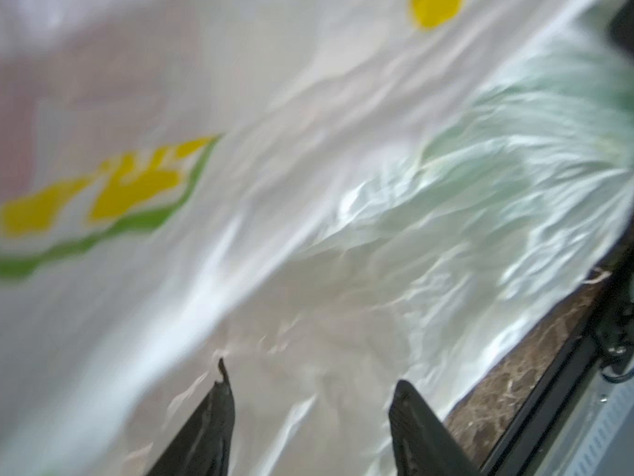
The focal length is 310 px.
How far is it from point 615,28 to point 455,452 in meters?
0.12

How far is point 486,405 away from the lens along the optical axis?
0.31 meters

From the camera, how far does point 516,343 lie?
1.051 feet

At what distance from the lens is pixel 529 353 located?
329 mm

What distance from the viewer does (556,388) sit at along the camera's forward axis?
34.4 centimetres

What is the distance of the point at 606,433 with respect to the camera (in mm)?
375

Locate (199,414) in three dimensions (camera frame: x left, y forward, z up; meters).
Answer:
(0.029, 0.077, -0.040)

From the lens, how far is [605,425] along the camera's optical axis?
374 mm

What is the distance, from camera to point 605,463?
374 millimetres

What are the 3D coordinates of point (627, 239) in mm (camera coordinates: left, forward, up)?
(-380, 396, -1)

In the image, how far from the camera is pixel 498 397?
0.31 metres

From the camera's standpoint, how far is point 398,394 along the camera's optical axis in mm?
87

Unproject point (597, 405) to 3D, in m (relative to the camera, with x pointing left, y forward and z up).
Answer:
(-0.310, 0.368, -0.173)
